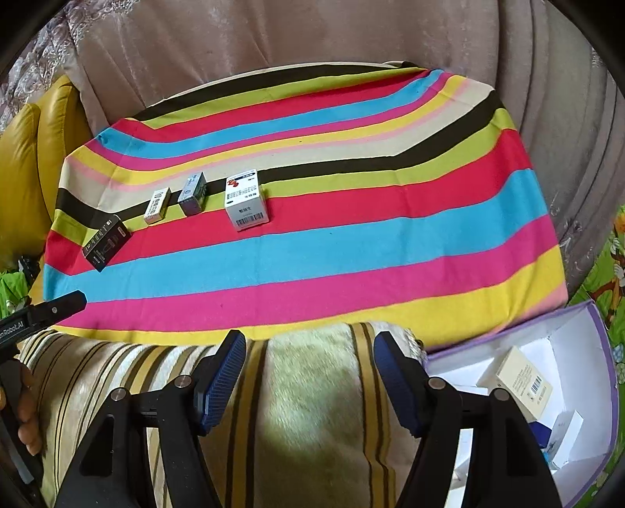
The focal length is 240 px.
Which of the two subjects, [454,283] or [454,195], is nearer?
[454,283]

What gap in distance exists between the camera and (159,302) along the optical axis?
0.734ft

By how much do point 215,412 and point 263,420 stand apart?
0.035m

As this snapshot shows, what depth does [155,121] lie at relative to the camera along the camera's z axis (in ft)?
1.520

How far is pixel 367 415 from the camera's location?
3.93 inches

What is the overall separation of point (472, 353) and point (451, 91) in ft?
1.490

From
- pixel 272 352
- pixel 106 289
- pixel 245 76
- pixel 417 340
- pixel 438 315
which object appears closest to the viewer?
pixel 272 352

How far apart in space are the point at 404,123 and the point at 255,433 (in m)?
0.499

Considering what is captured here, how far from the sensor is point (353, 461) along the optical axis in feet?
0.268

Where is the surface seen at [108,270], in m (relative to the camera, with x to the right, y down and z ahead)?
(-0.296, 0.002, 0.266)

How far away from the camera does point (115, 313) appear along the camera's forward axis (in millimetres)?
220

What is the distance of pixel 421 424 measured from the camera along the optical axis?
58 mm

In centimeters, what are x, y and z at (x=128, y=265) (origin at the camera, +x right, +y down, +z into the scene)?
(-24.7, -0.6, 26.5)

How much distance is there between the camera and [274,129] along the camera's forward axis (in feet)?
1.507

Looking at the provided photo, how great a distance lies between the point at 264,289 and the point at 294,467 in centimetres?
16.0

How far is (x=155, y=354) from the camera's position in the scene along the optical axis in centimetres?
14.5

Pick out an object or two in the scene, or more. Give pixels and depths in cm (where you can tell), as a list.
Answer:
- striped cushion (313,410): 10.1 cm
- purple-rimmed white box (598,344)

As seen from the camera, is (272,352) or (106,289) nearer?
(272,352)
